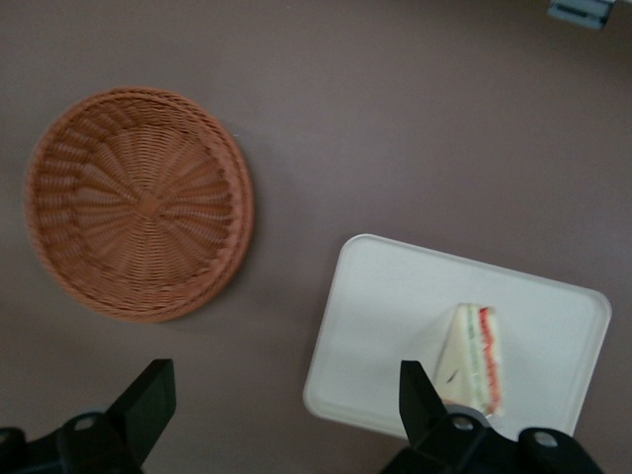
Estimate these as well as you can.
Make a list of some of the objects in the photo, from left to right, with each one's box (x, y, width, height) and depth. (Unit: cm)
brown wicker basket: [26, 88, 228, 234]; 51.6 cm
white plastic tray: [304, 234, 306, 205]; 52.9 cm

